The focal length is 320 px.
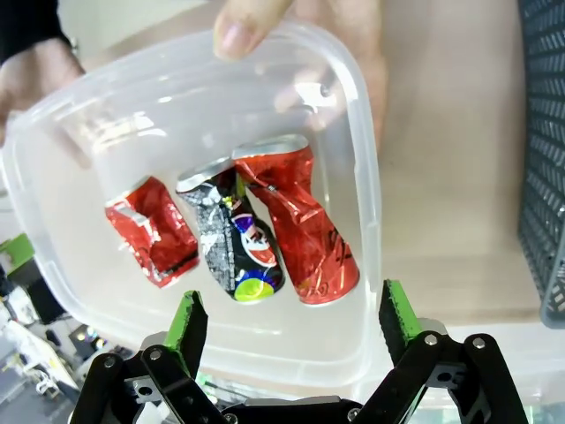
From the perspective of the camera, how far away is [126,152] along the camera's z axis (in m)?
0.308

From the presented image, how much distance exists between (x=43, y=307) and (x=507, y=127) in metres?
1.895

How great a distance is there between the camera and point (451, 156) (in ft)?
0.912

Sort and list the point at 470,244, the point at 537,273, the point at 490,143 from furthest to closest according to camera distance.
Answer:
1. the point at 470,244
2. the point at 490,143
3. the point at 537,273

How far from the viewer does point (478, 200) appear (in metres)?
0.282

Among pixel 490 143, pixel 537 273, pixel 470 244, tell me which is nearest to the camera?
pixel 537 273

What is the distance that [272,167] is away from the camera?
0.195 metres

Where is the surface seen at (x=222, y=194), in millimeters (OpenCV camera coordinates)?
(-42, -17, 221)

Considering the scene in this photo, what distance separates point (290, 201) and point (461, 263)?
0.229 m

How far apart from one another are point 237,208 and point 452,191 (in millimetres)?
212

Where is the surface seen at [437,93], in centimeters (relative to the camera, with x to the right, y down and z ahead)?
(14.5, -11.7, 26.0)

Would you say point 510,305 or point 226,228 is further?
point 510,305

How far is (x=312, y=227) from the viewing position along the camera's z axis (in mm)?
203

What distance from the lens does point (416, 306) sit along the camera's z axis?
0.352m

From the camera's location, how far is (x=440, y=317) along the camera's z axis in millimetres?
345

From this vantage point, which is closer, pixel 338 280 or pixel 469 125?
pixel 338 280

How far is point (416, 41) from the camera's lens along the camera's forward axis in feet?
0.811

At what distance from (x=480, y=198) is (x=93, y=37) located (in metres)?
0.563

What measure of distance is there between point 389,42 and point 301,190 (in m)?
0.181

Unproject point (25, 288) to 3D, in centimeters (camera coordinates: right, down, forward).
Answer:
(-131.5, 35.4, 123.0)

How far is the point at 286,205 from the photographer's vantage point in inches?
7.86

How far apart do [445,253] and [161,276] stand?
290 mm
